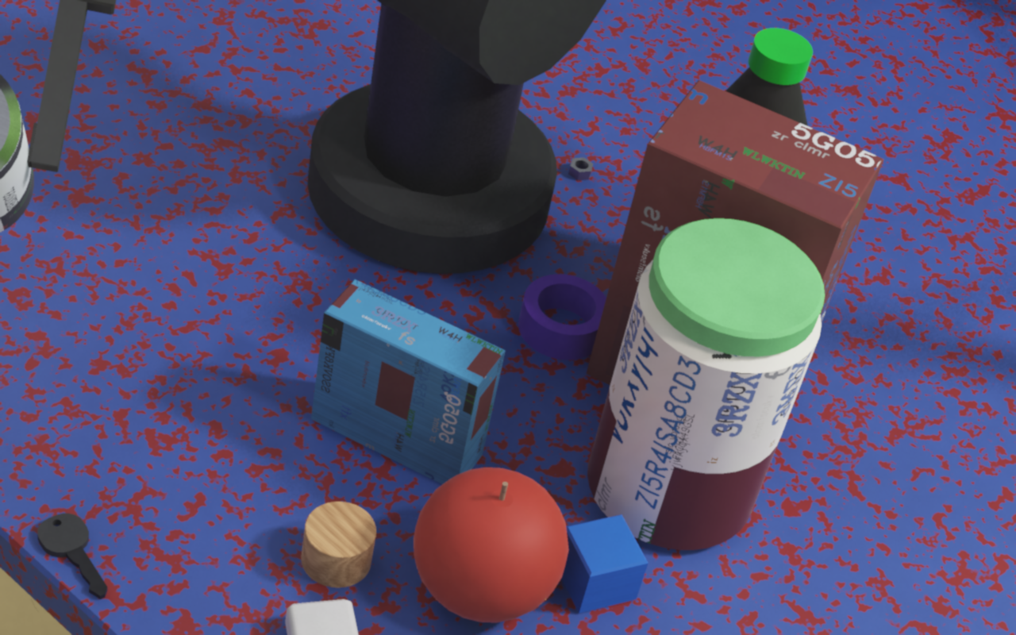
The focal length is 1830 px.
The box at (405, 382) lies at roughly 34.3 in from the camera.
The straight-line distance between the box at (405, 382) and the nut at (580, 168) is 10.8 in.
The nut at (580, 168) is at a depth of 43.3 in.
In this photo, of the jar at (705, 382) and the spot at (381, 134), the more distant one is the spot at (381, 134).
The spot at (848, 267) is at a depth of 42.2 in.
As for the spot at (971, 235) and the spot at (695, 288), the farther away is the spot at (971, 235).
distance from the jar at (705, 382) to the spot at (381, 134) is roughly 10.9 in
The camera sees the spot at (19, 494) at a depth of 33.8 in.
